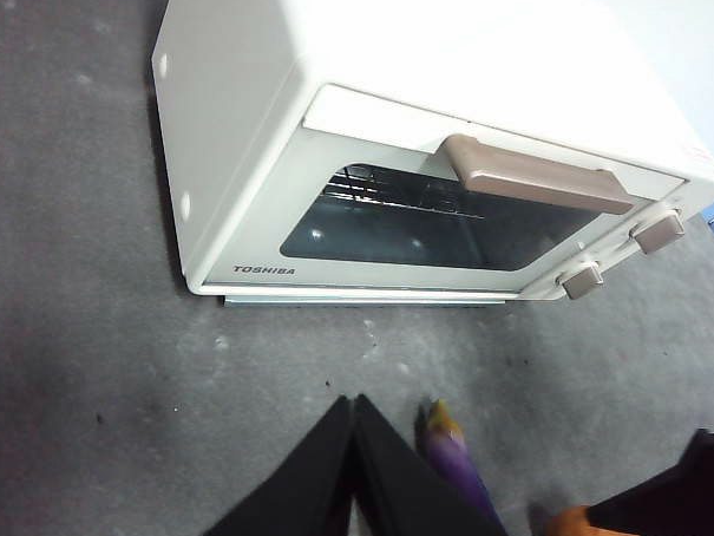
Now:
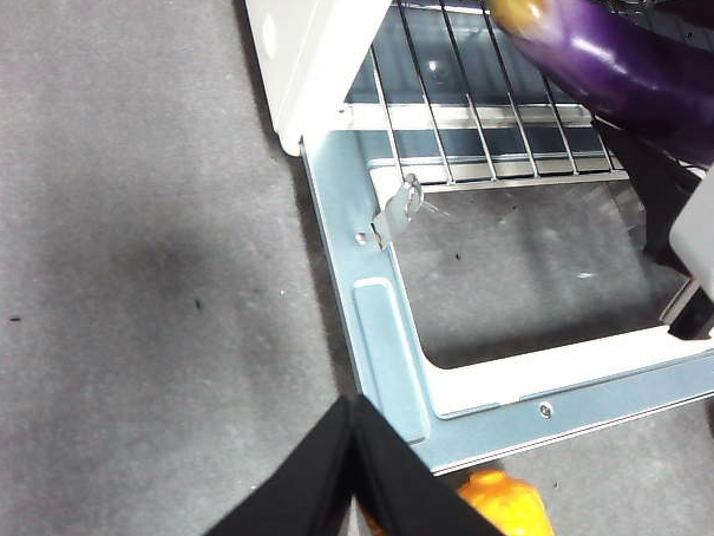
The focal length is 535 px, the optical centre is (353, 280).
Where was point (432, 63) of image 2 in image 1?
[315, 232]
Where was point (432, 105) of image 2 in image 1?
[311, 263]
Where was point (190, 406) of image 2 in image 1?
[81, 512]
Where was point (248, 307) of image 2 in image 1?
[144, 422]
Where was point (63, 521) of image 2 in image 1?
out of view
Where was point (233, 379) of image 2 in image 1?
[123, 487]
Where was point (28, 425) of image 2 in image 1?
out of view
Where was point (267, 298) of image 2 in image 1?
[161, 414]
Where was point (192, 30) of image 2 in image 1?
[119, 190]
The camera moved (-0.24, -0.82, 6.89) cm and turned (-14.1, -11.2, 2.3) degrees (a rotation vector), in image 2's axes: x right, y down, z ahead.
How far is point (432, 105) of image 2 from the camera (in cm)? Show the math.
Match in image 1: (311, 263)
Lens distortion: small
Without the rotation = (311, 263) rotated by (14.1, 11.2, -2.3) degrees = (413, 126)
Parallax in y = 126 − 105 = 21 px
Pixels from centre = 126 − 280 = -154 px
Depth = (focal length × move down − pixels from centre × move ahead) / parallax = (535 × (-0.82) − (-154) × 6.89) / 21 = (-438.7 − (-1061.06)) / 21 = 622.36 / 21 = 29.6 cm
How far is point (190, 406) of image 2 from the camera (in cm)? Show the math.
Match in image 1: (81, 512)
Lens distortion: small
Without the rotation = (81, 512) rotated by (14.1, 11.2, -2.3) degrees = (222, 364)
Parallax in y = 364 − 406 = -42 px
Pixels from centre = 364 − 280 = 84 px
Depth = (focal length × move down − pixels from centre × move ahead) / parallax = (535 × (-0.82) − 84 × 6.89) / (-42) = (-438.7 − 578.76) / (-42) = -1017.46 / (-42) = 24.2 cm
